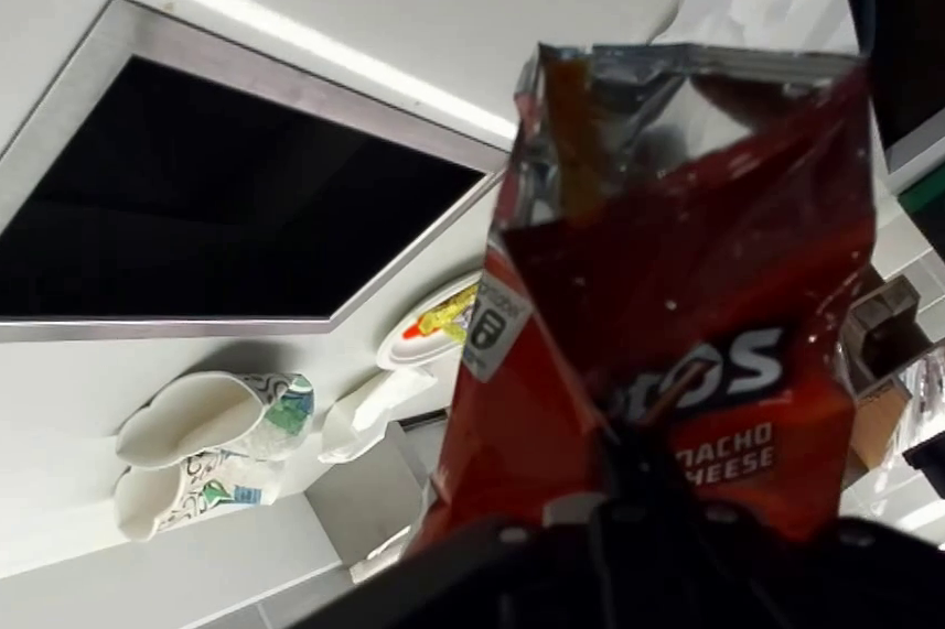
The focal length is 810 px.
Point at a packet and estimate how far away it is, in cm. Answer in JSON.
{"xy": [683, 234], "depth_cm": 14.2}
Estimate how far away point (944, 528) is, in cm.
172.8
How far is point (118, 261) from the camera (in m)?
0.368
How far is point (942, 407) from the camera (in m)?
1.388
